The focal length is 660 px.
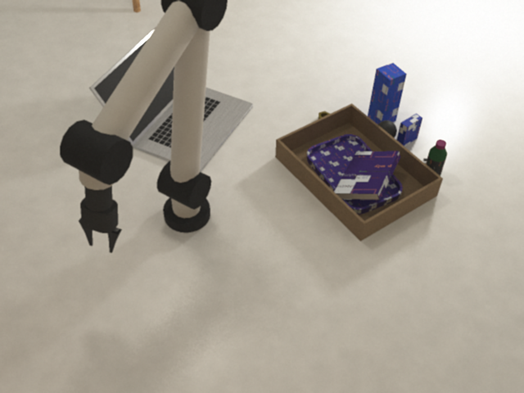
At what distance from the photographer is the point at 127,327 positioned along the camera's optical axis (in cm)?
161.7

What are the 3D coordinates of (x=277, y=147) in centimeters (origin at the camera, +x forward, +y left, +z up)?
(199.1, -4.6, 14.8)

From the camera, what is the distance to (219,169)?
1.989 m

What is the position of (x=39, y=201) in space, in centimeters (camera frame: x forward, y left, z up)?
(188.8, 64.0, -1.3)

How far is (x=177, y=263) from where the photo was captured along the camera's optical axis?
1.752 metres

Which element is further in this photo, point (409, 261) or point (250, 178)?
point (250, 178)

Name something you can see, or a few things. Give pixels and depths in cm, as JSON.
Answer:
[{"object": "bottle", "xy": [437, 156], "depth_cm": 191.0}]

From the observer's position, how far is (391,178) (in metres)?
1.957

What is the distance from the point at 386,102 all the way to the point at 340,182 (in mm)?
329

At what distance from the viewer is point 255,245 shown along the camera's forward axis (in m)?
1.798

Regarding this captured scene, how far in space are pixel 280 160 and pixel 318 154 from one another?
0.124 m

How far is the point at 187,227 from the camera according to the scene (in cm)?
179.9

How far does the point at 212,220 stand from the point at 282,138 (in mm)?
337

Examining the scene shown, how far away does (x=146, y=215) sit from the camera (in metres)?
1.860

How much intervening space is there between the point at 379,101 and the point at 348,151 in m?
0.193

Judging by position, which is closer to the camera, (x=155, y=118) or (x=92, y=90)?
(x=92, y=90)

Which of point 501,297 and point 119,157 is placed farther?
point 501,297

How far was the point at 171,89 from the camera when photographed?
2172mm
